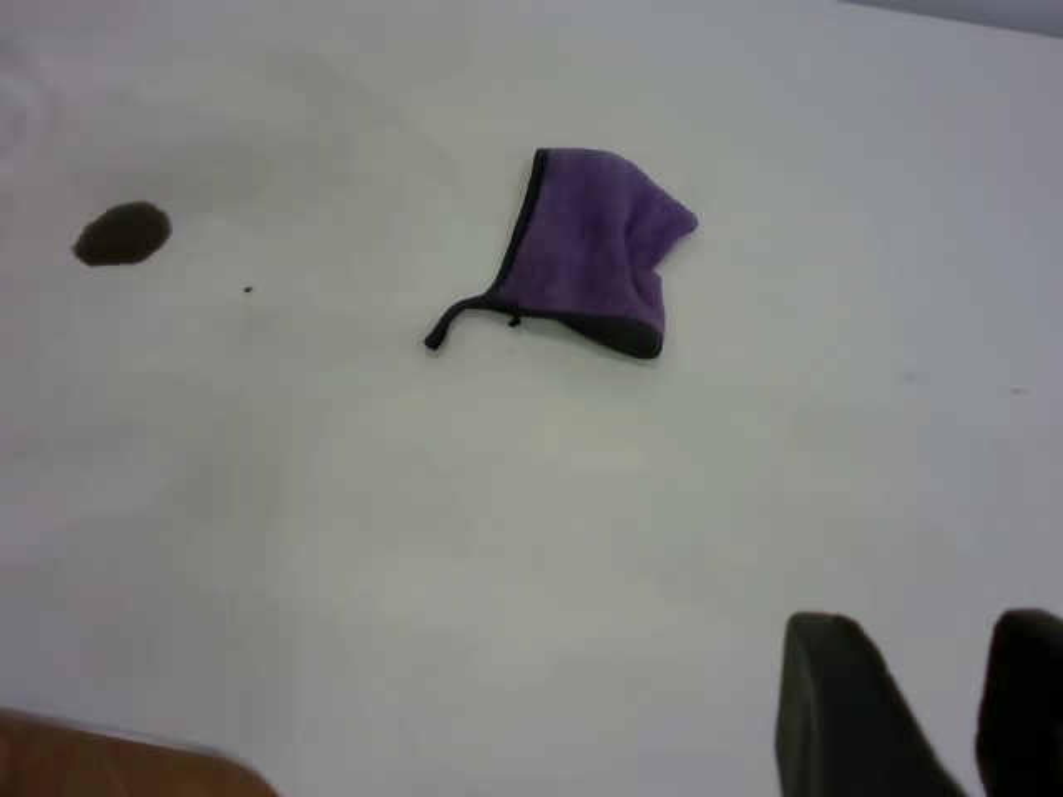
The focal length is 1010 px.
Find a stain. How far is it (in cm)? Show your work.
Location: (120, 234)
Opposite edges: (87, 264), (160, 209)
Size in the image = sqrt((160 - 87)**2 + (264 - 209)**2) = 91 px
True size ~ 5.2 cm
Depth = focal length * true size / size in the image = 1010 * 5.2 / 91 = 57.7 cm
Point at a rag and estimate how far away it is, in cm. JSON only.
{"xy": [597, 248], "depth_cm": 57.0}
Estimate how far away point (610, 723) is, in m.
0.46
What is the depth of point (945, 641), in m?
0.49
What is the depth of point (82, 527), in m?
0.49
